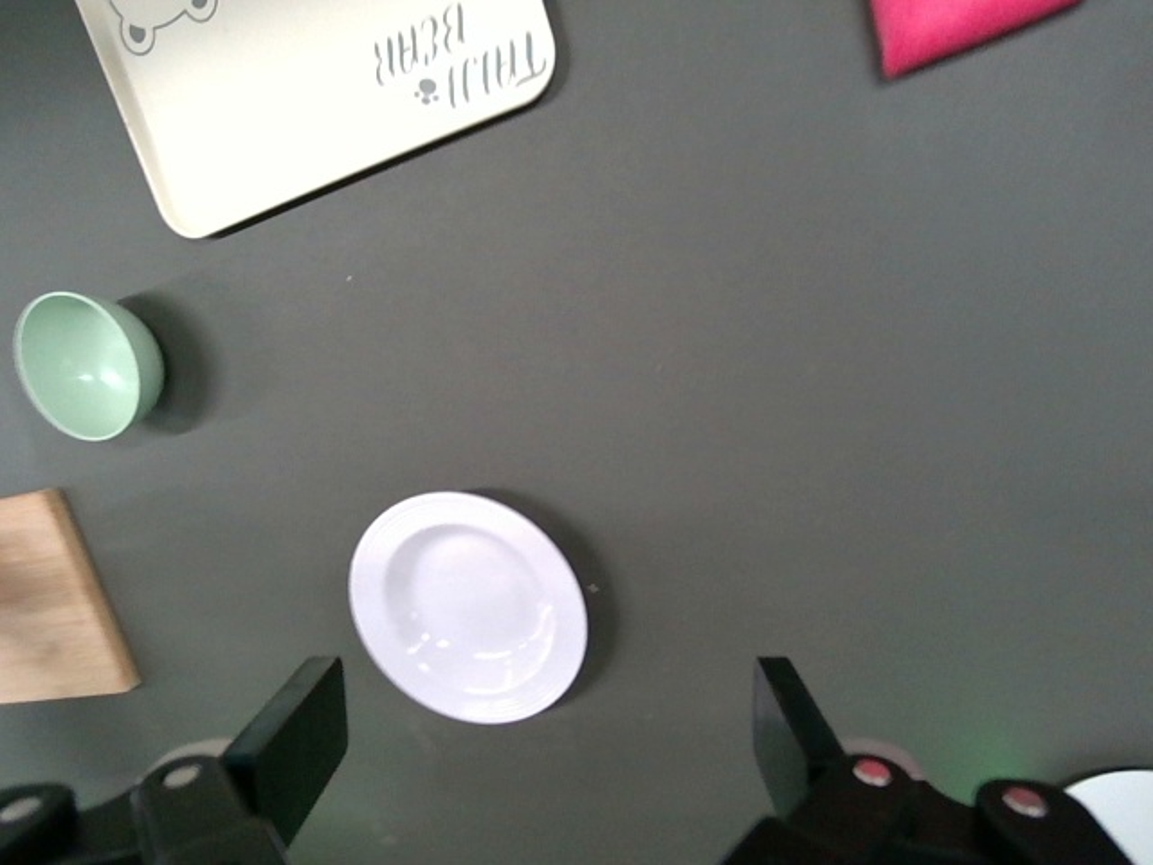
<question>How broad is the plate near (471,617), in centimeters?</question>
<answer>Best guess: 21.7 centimeters.</answer>
